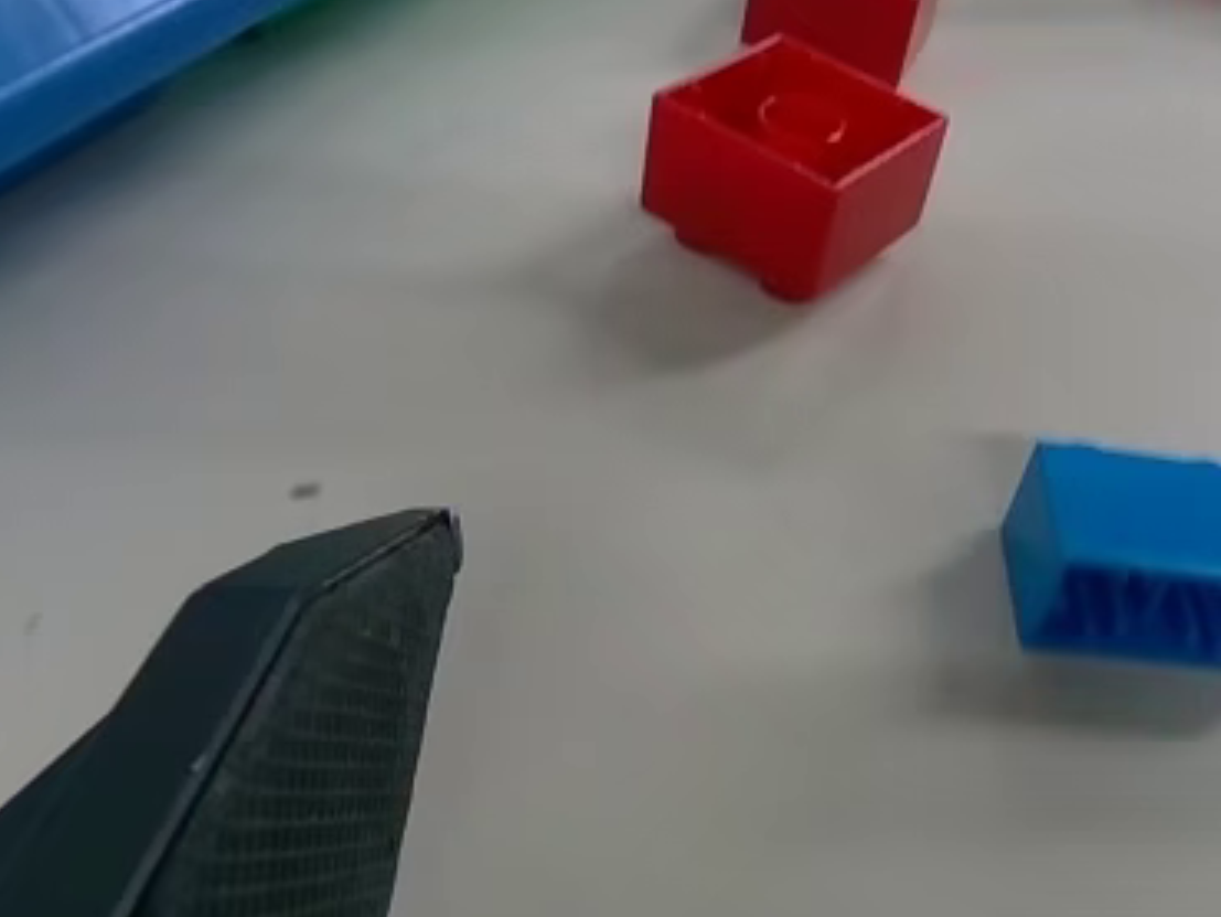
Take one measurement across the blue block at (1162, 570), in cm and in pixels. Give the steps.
Actual span ≈ 2.5 cm
Endpoints: (1152, 664), (1175, 457)
Span in the image = √((1175 − 1152)² + (664 − 457)²) = 208 px
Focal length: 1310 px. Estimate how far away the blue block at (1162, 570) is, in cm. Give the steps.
Distance = focal length × actual span ÷ span in the image = 1310 × 2.5 ÷ 208 = 15.7 cm
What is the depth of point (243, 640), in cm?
7.2
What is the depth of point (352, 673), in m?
0.080
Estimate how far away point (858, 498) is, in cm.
16.9
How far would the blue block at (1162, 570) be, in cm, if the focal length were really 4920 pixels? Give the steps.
Distance = focal length × actual span ÷ span in the image = 4920 × 2.5 ÷ 208 = 59.1 cm
